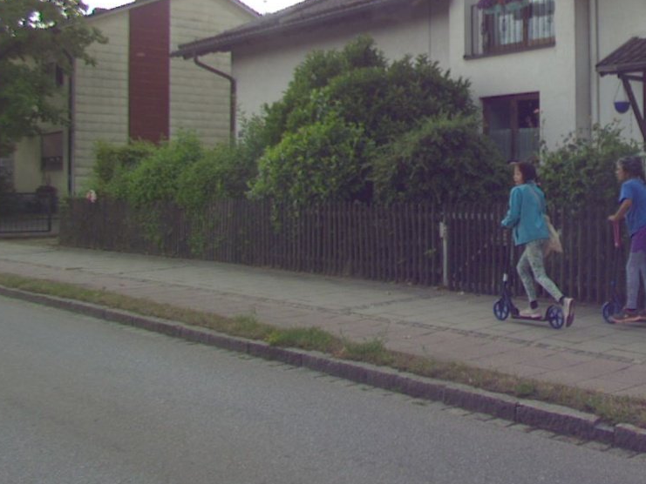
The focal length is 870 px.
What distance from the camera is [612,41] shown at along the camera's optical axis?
1328 centimetres

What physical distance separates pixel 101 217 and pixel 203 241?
392cm

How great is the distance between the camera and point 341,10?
17.7 metres

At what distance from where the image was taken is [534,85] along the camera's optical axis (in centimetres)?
1421

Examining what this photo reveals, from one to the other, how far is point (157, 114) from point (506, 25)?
20104mm

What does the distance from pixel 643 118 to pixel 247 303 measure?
6.70 m

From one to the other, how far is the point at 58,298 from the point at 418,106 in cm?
585

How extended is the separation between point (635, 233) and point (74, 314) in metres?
6.37

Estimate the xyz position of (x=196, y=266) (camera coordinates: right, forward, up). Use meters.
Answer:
(-1.91, 14.53, -0.35)

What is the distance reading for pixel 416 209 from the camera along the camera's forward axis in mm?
10781

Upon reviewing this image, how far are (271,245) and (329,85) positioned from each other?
10.4 feet

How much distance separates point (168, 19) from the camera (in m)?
33.2

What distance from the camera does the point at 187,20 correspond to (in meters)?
33.7

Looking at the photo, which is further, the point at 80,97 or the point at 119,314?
the point at 80,97

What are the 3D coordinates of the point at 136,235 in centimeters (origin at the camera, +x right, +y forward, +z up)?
(-328, 1697, 16)

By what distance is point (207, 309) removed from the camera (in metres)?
9.95

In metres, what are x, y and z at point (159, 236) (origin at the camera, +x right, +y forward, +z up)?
(-2.77, 16.28, 0.13)

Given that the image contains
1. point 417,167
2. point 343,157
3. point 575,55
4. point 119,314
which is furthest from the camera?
point 575,55

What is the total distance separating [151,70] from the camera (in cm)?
3303

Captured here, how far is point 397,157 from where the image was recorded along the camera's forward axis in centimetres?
1118

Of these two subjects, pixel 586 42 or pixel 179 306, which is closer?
pixel 179 306

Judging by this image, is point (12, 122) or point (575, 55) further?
point (12, 122)

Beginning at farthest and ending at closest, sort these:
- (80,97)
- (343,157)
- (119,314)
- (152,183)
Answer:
(80,97) > (152,183) > (343,157) > (119,314)
